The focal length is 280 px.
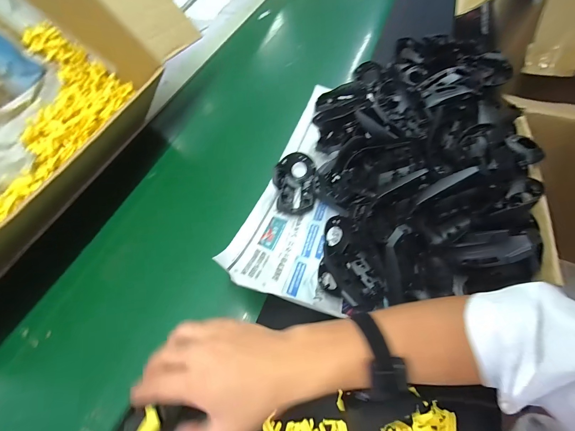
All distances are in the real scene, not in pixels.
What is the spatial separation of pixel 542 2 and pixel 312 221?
0.679 m

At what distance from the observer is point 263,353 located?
235mm

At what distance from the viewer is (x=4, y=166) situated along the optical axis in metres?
0.441

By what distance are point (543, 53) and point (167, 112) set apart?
0.829m

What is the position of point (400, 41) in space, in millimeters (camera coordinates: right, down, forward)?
(253, -390, 624)

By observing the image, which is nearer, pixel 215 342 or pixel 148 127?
pixel 215 342

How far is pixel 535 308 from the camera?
0.220 metres

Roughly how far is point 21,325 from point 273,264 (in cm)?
35.2

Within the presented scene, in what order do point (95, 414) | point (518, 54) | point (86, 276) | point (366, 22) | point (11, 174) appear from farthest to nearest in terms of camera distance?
point (366, 22) → point (518, 54) → point (11, 174) → point (86, 276) → point (95, 414)

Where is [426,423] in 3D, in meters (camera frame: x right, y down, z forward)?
(0.155, 0.232, 0.309)

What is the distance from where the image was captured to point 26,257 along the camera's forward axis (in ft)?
1.455

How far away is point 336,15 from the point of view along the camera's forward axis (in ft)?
5.482

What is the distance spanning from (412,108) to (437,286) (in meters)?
0.282

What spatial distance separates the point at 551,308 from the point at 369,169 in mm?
259

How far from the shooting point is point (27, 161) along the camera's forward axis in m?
0.453

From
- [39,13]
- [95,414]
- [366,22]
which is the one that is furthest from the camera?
[366,22]

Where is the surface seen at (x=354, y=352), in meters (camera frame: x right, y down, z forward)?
(0.057, 0.115, 0.234)

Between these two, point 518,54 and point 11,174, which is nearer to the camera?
point 11,174

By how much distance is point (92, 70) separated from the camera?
0.507 metres

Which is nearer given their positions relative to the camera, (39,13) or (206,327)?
(206,327)

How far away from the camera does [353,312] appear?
36.1cm

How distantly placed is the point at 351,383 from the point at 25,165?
575mm

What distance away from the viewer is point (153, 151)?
64.4cm
